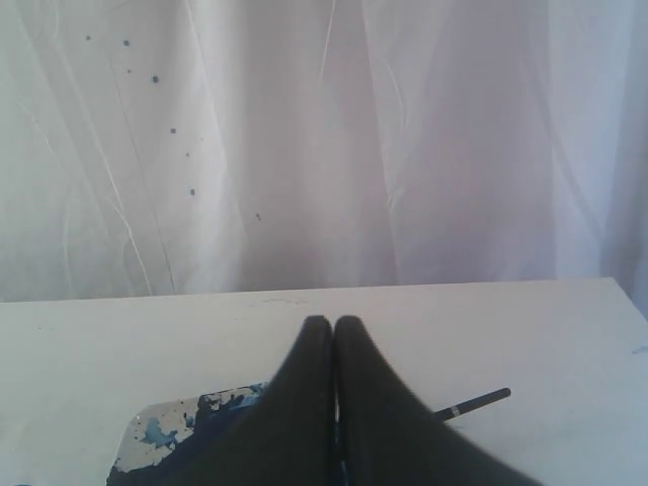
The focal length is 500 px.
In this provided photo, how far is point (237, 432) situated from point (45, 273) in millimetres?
1031

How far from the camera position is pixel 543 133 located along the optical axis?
0.689 m

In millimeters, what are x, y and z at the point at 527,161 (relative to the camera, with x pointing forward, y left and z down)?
(710, -289, -86)

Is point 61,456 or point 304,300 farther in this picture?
point 304,300

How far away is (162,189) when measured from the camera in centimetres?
84.6

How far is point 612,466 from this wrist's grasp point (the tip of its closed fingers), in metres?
0.439

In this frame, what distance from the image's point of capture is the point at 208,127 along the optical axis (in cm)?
78.0

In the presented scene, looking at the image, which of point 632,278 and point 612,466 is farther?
point 632,278

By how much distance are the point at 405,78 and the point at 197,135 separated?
1.093 feet

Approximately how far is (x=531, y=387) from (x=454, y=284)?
0.288 metres

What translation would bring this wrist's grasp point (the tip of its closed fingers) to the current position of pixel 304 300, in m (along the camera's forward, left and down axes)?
(0.625, 0.029, 0.083)

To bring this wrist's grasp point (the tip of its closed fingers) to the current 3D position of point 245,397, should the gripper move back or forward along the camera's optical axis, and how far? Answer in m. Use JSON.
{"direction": "forward", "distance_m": 0.435}

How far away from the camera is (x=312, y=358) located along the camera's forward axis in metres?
0.095

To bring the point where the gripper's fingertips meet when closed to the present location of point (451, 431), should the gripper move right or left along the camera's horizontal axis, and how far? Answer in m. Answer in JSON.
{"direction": "right", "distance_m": 0.017}

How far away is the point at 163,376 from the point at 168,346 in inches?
2.39

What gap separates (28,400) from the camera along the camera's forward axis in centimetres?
61.7

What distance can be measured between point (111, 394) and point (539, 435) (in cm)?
47.9

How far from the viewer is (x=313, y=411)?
0.078 m

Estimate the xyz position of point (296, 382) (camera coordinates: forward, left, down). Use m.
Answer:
(0.087, 0.005, 0.028)

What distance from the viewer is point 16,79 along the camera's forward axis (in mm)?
805

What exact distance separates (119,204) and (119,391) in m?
0.367

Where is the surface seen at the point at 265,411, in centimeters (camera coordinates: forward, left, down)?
(7.8, 0.9, 3.0)

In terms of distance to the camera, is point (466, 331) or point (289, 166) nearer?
point (466, 331)

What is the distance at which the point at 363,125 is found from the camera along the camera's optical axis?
725 mm

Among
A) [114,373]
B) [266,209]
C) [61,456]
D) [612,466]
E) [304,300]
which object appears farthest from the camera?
[266,209]

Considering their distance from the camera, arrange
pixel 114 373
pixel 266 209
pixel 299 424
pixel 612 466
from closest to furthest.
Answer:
pixel 299 424 → pixel 612 466 → pixel 114 373 → pixel 266 209

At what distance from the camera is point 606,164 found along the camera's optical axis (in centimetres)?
69.1
